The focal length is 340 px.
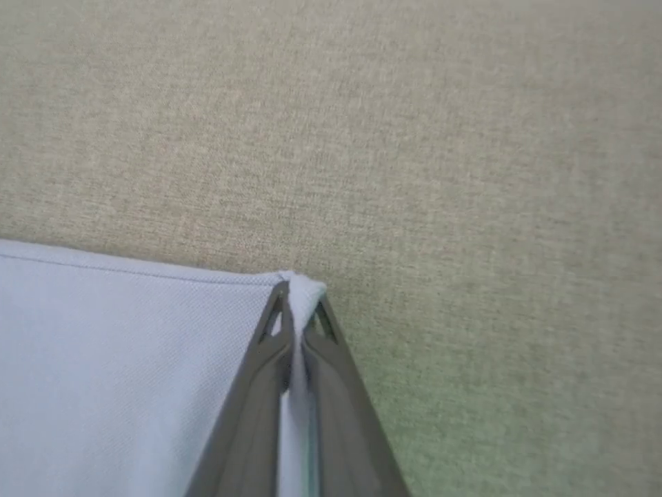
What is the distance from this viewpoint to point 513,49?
0.446 ft

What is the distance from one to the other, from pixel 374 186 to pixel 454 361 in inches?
2.46

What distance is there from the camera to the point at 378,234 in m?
0.115

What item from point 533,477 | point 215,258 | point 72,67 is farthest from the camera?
point 72,67

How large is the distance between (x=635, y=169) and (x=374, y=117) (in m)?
0.085

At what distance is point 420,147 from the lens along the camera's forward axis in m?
0.124

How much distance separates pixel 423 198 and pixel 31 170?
0.174 m

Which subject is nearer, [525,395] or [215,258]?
[525,395]

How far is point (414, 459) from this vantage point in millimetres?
93

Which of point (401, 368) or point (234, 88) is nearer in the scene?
point (401, 368)

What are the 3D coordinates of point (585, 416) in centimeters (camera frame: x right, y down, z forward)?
(7.0, 4.6, 9.3)

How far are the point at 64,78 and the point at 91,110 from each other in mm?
37

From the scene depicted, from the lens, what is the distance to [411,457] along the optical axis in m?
0.093

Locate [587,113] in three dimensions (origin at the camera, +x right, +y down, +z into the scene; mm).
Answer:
(86, -45, 122)

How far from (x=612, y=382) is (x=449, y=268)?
0.053 meters

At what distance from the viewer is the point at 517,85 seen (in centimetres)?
12.9

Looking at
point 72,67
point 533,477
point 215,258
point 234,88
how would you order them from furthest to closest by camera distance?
point 72,67 > point 234,88 > point 215,258 > point 533,477

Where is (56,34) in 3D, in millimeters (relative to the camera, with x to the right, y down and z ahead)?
(-156, -122, 182)

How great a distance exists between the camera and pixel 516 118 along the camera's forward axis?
124 mm

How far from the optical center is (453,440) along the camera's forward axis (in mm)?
94

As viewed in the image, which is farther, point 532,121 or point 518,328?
point 532,121

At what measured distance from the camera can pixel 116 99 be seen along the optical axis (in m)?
0.154

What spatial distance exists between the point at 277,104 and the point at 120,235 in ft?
0.268
